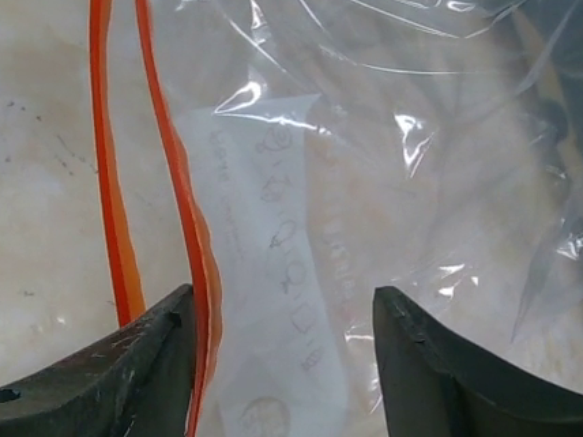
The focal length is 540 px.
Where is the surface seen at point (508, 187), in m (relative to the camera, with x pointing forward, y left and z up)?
(0.317, -0.130, 0.019)

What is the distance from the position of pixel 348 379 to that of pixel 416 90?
6.52 inches

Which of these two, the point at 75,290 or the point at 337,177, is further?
the point at 337,177

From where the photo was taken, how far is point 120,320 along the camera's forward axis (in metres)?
0.192

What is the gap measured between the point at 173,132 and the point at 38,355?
0.328 ft

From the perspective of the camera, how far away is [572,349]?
30.6 centimetres

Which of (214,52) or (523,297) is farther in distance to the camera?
(523,297)

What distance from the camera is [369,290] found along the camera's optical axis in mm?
248

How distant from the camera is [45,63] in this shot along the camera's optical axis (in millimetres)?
206

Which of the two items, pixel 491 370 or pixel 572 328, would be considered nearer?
pixel 491 370

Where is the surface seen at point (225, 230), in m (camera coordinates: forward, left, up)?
(0.221, 0.027, -0.005)

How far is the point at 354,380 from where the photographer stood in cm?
23.1

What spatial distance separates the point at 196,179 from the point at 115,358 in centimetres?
13.4

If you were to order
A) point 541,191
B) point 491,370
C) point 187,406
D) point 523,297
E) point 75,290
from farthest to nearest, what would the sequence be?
point 541,191 → point 523,297 → point 75,290 → point 187,406 → point 491,370

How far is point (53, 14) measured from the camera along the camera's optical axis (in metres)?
0.213

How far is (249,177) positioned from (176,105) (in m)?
0.043

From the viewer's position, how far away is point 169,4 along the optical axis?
23.9 centimetres

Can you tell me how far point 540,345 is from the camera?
0.293 m

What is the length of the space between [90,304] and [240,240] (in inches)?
2.52

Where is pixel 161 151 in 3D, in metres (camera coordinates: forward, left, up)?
(0.218, 0.053, 0.027)

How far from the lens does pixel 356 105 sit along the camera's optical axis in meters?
0.276

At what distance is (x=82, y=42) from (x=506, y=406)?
20.8cm

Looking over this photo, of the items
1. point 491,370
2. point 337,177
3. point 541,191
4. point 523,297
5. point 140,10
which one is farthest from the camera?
point 541,191
